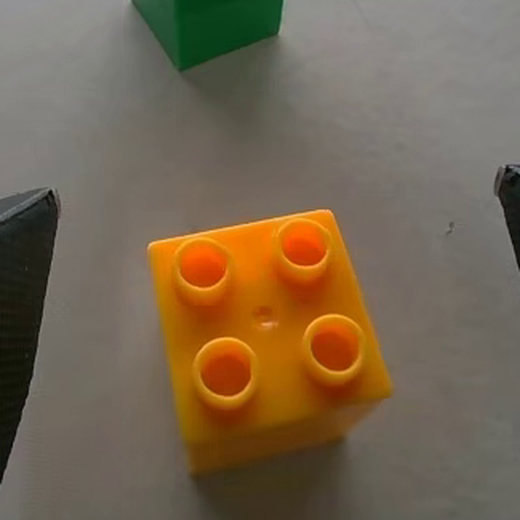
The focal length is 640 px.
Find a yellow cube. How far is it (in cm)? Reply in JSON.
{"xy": [266, 335], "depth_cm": 8.8}
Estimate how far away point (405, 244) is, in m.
0.124
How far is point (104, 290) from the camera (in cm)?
11.6
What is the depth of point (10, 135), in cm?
13.8
